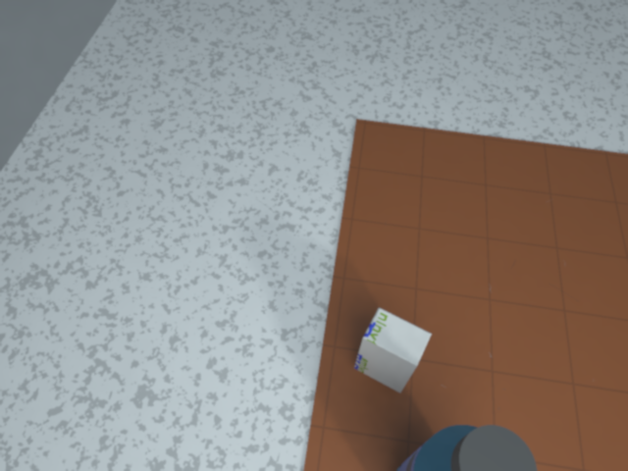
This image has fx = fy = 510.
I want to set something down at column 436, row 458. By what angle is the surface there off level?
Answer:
Around 67°.
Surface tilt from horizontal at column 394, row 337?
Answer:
Around 0°.
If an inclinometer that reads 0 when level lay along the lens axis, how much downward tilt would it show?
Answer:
Around 58°.
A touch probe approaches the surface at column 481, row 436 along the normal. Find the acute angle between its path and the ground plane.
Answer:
Around 90°.
